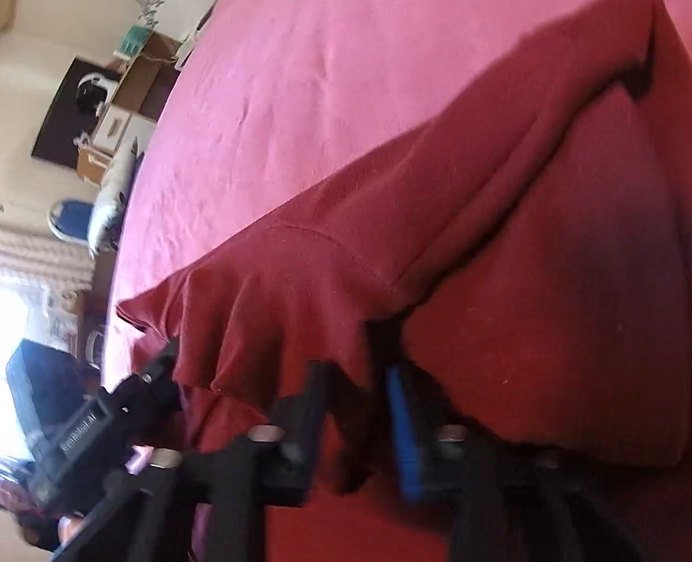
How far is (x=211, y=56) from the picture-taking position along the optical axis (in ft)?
2.081

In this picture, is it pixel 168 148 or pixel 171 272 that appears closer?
pixel 171 272

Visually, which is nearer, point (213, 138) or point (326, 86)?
point (326, 86)

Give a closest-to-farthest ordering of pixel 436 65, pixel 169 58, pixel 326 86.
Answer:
pixel 436 65, pixel 326 86, pixel 169 58

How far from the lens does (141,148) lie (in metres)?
1.556

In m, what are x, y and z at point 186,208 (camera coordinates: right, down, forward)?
(-0.211, -0.095, 0.398)

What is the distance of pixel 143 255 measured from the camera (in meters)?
0.538

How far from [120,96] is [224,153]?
194.0 cm

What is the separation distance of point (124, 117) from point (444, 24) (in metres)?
2.064

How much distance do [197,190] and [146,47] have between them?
217.1 centimetres

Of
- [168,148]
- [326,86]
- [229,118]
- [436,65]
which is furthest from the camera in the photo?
[168,148]

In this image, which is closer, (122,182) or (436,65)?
(436,65)

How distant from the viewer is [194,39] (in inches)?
54.03

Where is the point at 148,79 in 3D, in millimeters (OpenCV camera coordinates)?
(-1318, -1323, 1598)

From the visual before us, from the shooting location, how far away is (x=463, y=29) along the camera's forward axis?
15.3cm

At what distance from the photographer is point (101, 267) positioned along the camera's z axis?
162.5cm

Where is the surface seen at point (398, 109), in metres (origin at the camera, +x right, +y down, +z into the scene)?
(0.031, -0.103, 0.178)

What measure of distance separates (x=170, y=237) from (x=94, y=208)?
121.4cm

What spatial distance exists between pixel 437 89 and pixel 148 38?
2378 mm

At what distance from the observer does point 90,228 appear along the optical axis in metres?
1.173

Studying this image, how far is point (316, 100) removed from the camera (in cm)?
24.0

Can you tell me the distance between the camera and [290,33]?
1.056 ft

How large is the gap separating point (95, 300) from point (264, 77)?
1.629 meters
